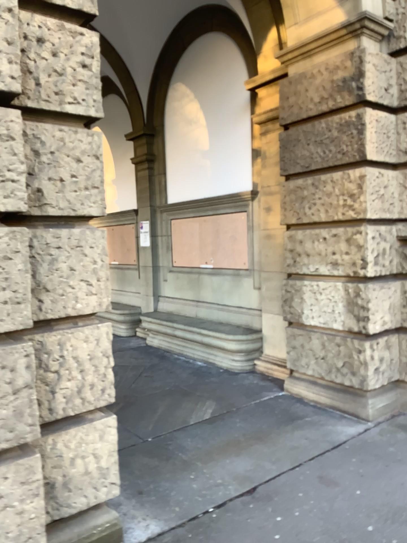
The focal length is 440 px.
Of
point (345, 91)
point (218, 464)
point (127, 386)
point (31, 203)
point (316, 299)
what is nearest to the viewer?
point (31, 203)

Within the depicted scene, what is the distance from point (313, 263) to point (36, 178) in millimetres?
2962

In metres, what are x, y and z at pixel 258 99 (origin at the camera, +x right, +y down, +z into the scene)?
(0.61, -1.81, 4.84)

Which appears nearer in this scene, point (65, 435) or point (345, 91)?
point (65, 435)

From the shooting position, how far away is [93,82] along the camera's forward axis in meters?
2.28

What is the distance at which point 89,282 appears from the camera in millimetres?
2303

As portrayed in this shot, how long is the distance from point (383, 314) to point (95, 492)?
2742 millimetres

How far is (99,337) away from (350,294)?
2.53 meters

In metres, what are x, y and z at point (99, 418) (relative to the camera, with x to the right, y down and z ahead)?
(-0.55, 0.82, 2.37)

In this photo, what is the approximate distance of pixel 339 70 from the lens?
13.1 ft

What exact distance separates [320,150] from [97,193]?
8.61ft

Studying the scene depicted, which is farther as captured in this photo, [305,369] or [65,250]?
[305,369]

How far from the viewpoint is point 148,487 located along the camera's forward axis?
9.72ft

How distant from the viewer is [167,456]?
3.39 m

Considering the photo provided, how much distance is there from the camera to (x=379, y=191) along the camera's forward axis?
3865mm

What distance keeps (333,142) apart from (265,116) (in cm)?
96

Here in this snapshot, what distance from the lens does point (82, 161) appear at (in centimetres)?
226

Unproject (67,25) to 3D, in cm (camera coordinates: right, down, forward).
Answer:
(-67, -119, 220)

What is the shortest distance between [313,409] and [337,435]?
584mm

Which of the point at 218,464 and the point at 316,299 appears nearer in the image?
the point at 218,464

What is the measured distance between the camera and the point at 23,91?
2.09 meters

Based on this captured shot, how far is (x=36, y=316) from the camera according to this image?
2146 millimetres

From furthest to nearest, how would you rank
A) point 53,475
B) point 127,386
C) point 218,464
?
point 127,386
point 218,464
point 53,475
